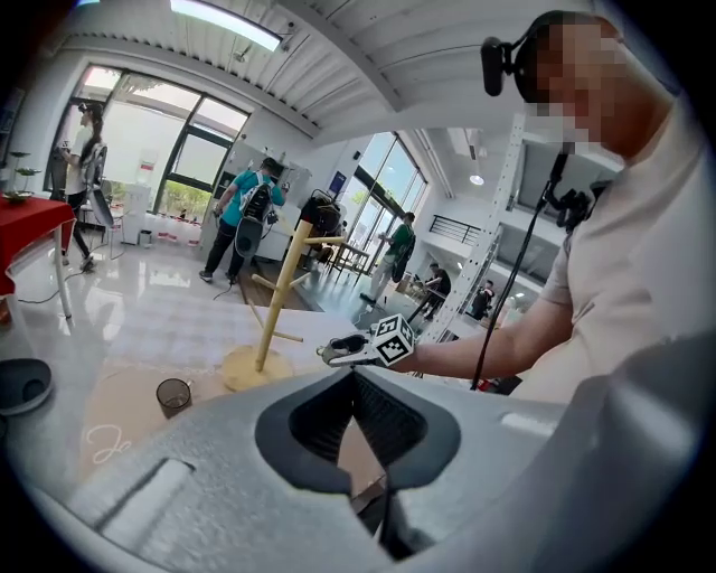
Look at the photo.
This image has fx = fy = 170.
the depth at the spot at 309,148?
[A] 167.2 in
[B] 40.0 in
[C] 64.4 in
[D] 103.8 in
D
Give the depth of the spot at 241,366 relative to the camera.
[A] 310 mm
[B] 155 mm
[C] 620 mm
A
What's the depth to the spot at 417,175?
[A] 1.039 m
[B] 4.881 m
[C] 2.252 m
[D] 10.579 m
B
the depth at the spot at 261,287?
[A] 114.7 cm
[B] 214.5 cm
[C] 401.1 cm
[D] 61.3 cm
B
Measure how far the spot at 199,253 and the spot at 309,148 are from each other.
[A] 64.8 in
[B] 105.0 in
B
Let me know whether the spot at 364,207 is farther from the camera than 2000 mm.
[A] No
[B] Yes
B
